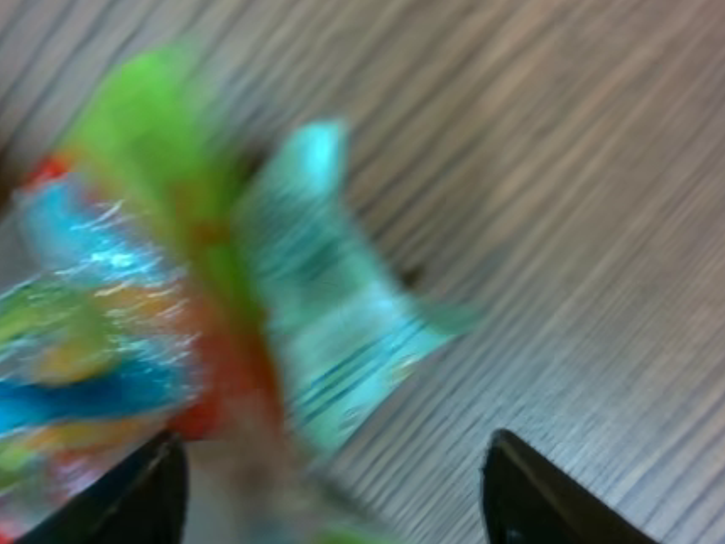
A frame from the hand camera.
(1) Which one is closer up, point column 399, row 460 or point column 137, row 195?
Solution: Point column 137, row 195.
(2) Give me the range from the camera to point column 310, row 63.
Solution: 165 mm.
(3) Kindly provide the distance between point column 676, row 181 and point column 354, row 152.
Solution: 109 mm.
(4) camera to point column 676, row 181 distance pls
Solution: 188 mm.
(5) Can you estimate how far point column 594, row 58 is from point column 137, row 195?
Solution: 150 mm.
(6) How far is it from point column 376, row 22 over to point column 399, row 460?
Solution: 143 mm.
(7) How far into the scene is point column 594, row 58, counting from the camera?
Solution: 177 mm.
